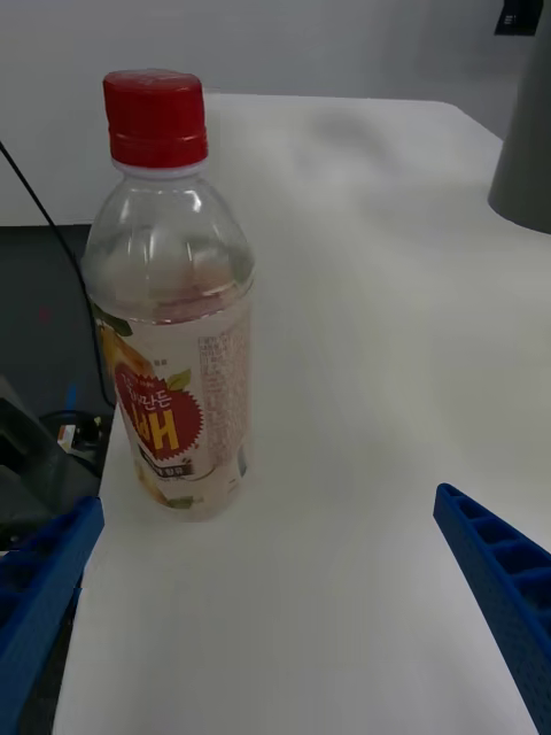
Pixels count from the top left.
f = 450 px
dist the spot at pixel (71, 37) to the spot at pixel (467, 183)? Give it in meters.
Approx. 1.574 meters.

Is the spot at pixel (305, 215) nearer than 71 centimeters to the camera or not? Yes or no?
Yes.

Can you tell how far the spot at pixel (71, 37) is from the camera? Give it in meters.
Approx. 1.537 meters.

